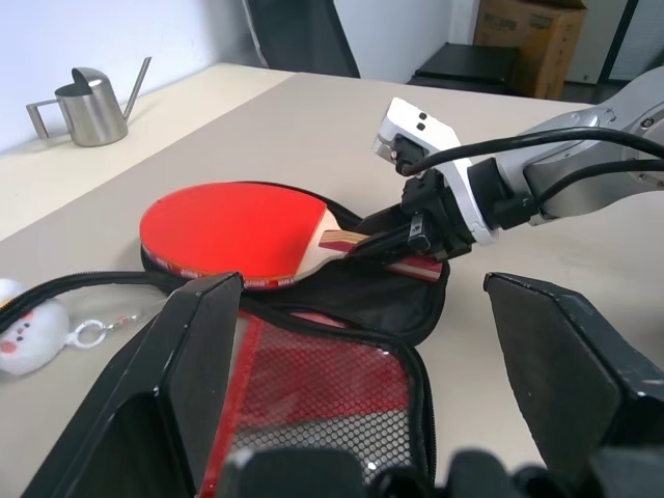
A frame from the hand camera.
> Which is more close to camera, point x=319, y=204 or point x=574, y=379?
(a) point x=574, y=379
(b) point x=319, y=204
a
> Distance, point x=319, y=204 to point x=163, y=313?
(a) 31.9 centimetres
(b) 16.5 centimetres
a
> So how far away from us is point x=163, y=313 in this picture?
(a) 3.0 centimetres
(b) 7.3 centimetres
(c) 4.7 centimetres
b
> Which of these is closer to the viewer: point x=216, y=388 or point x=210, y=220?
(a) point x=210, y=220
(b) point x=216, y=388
b
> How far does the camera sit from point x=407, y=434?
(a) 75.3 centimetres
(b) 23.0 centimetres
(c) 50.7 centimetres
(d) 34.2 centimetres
b
